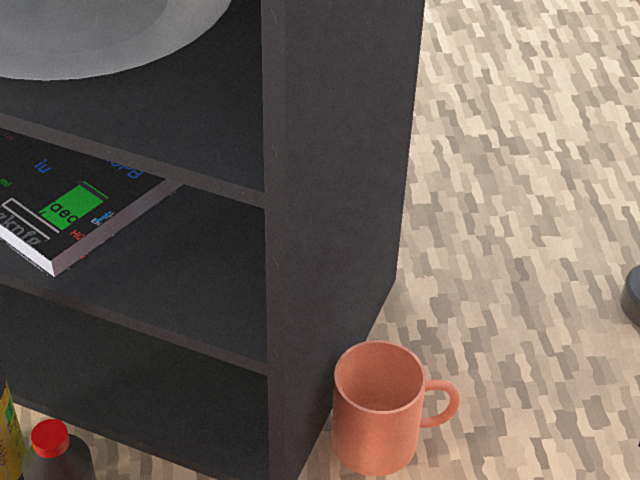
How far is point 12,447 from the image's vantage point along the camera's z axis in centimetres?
98.0

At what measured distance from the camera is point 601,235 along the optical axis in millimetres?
1295

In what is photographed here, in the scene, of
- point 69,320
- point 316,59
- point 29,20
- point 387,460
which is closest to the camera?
point 316,59

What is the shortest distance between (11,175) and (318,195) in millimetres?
327

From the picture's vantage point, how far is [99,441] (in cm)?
108.6

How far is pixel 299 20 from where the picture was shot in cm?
67.8

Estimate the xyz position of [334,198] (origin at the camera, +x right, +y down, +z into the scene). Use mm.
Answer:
(11, -33, 883)

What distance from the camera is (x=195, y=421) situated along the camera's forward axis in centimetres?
108.6

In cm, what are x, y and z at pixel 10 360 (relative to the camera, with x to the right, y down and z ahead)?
(-31.1, 12.1, 113.2)

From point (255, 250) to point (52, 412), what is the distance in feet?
0.923

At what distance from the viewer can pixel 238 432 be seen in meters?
1.078

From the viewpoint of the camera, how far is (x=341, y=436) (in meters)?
1.047

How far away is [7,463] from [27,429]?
0.366 feet

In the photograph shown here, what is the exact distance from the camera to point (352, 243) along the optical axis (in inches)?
38.90

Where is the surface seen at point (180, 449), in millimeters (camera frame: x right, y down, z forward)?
(-132, 198, 1064)

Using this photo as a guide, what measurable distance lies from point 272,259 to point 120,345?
15.49 inches

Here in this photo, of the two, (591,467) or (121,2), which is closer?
(121,2)

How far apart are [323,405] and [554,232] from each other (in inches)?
15.18

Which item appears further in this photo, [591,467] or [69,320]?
[69,320]

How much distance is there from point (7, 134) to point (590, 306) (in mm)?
632

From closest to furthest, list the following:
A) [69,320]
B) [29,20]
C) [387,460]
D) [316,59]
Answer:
[316,59] → [29,20] → [387,460] → [69,320]

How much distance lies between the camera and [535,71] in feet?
4.941

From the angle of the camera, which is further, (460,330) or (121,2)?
(460,330)
